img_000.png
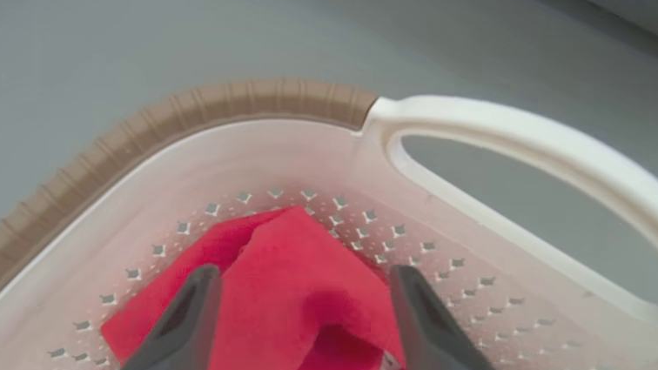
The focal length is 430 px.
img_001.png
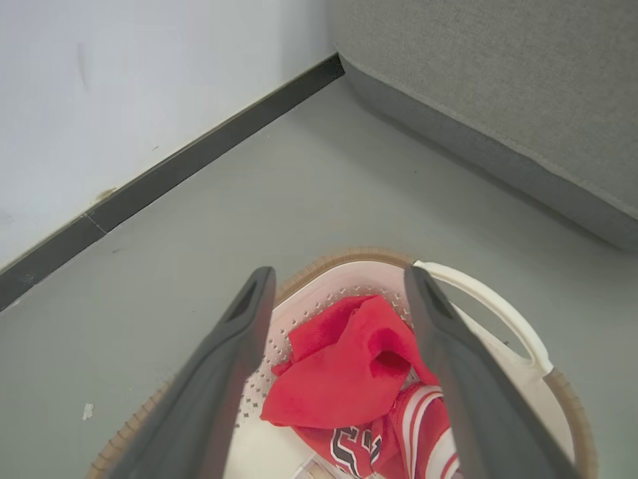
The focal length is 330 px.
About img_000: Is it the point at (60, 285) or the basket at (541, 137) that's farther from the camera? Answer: the point at (60, 285)
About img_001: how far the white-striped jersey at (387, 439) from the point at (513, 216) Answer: 344 millimetres
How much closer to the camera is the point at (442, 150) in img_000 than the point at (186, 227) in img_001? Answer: 149 millimetres
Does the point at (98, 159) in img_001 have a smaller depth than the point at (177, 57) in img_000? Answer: no
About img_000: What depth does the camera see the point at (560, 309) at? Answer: 132 millimetres
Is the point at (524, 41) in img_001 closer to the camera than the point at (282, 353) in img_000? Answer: no
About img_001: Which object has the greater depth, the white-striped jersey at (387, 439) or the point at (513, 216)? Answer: the point at (513, 216)
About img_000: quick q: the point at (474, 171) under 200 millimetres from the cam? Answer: no
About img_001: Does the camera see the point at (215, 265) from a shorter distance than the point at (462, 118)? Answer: no
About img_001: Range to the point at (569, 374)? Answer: 339 millimetres
